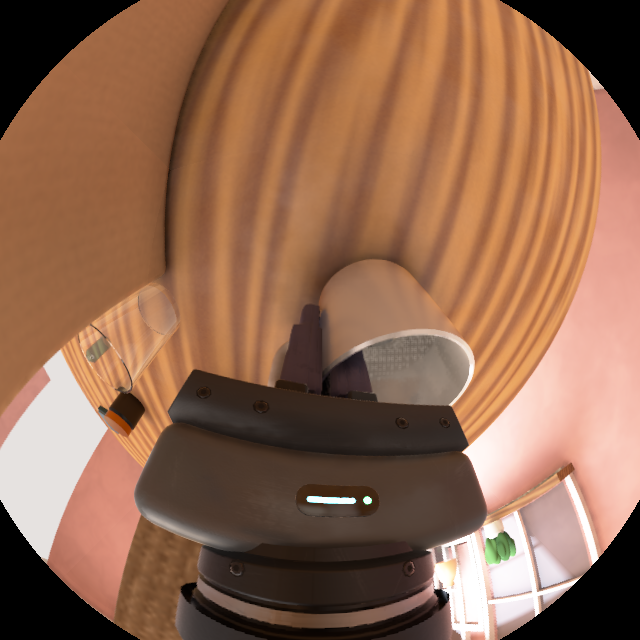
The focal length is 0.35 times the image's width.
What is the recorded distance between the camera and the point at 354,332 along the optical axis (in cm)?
9.3

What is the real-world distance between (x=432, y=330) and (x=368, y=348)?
0.118 metres

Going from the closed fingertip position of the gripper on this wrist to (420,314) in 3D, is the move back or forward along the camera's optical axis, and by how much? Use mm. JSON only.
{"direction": "back", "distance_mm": 64}

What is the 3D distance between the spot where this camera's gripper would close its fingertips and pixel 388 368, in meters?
0.069

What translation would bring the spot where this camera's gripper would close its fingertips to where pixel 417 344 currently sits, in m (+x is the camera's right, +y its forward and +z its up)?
(0.077, 0.012, -0.017)

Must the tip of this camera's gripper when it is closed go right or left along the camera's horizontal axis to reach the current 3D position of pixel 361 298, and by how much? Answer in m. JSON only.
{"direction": "right", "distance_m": 0.019}

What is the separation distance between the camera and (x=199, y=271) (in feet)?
0.563

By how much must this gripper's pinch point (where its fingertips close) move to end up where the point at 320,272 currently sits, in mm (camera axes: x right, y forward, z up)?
(-1, 18, 40)

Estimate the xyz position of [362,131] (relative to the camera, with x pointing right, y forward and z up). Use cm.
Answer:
(3.0, 11.6, 13.5)

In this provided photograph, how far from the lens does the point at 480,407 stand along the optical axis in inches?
10.19

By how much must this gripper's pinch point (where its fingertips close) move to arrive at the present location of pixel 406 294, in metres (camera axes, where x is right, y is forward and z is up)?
(0.042, -0.048, 0.016)

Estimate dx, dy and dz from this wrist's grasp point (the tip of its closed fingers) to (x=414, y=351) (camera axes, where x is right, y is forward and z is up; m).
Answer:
(0.074, 0.012, -0.022)

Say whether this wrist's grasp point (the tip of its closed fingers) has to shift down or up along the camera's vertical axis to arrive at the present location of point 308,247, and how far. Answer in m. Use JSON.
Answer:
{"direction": "up", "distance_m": 0.058}

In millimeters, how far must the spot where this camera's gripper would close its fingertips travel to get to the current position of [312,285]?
39

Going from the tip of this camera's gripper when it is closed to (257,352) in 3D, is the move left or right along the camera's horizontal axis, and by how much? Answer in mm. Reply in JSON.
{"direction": "left", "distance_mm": 64}

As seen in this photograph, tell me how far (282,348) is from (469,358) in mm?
126

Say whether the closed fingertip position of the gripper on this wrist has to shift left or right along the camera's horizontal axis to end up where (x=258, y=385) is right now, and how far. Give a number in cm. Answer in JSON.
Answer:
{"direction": "left", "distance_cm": 2.1}

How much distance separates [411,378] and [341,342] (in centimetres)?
9.1

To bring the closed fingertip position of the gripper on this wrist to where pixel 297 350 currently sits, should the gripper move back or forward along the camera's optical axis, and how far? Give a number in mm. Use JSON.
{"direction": "back", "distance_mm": 54}

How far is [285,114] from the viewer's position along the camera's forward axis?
0.110m
